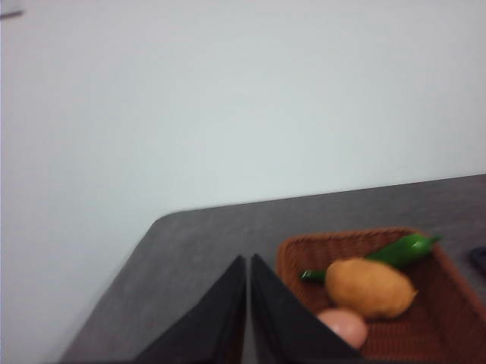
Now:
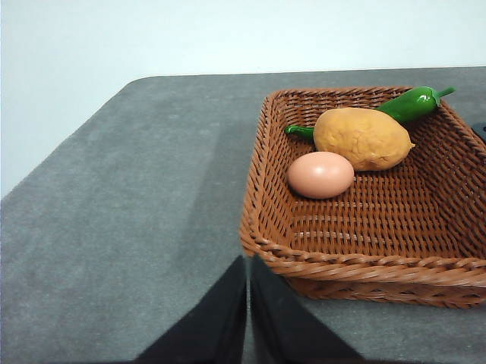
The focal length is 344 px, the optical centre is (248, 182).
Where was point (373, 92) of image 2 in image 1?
[373, 235]
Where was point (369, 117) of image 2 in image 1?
[372, 271]
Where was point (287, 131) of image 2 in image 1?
[301, 277]
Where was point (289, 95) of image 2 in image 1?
[300, 241]
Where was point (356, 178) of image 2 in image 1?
[370, 326]
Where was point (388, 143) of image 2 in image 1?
[392, 297]
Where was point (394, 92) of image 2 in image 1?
[391, 233]
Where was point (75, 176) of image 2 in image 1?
[116, 338]
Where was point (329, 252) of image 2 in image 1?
out of view
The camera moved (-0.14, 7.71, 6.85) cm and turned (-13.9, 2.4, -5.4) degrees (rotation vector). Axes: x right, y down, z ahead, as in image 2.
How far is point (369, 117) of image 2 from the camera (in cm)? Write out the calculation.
Same point in image 1: (372, 271)
Lens distortion: small
With the camera's turn undone = (372, 271) rotated by (13.9, -2.4, 5.4) degrees = (347, 195)
Parallax in y = 195 - 117 = 78 px
Pixels from centre = 195 - 182 = 13 px
Depth = (focal length * move down - pixels from centre * move ahead) / parallax = (344 * 7.71 - 13 * 6.85) / 78 = (2652.24 - 89.05) / 78 = 2563.19 / 78 = 32.9 cm
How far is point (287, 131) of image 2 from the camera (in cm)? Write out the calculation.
Same point in image 1: (301, 277)
Lens distortion: small
With the camera's turn undone = (301, 277) rotated by (13.9, -2.4, 5.4) degrees = (280, 195)
Parallax in y = 195 - 131 = 64 px
Pixels from centre = 195 - 182 = 13 px
Depth = (focal length * move down - pixels from centre * move ahead) / parallax = (344 * 7.71 - 13 * 6.85) / 64 = (2652.24 - 89.05) / 64 = 2563.19 / 64 = 40.0 cm
